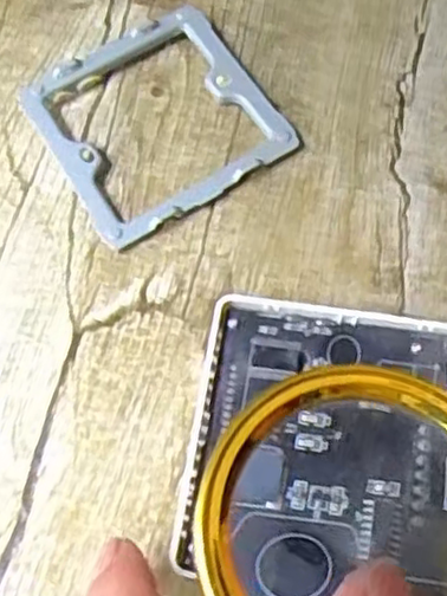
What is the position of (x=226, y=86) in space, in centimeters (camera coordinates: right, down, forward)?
(0.1, -8.4, 30.3)

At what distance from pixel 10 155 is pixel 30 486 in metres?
0.13

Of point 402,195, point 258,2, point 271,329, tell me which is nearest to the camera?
point 271,329

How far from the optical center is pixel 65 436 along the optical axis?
25.9cm

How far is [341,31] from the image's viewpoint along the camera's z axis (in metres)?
0.32

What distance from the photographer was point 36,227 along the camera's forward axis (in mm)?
291

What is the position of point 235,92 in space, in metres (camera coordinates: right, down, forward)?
(0.005, -0.082, 0.302)

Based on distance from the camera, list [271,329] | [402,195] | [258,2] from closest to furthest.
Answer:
1. [271,329]
2. [402,195]
3. [258,2]

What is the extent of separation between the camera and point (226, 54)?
30.9 cm

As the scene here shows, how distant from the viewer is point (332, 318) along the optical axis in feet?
0.84

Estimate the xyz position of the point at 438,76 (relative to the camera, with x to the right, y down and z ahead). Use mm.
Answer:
(87, -90, 305)

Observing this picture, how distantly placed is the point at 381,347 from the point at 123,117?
0.14 m

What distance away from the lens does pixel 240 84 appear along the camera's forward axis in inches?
11.92

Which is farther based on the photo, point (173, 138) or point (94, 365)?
point (173, 138)

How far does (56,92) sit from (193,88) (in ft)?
0.18

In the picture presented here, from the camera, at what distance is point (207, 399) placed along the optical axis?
0.25m

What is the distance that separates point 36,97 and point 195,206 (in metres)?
0.08

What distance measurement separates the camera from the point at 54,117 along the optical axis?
0.999ft

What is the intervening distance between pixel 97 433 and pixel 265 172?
113 millimetres

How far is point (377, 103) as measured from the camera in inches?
11.87

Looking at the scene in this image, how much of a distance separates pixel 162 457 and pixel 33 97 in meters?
0.15

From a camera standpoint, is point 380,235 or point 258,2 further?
point 258,2

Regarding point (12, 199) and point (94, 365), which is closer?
point (94, 365)
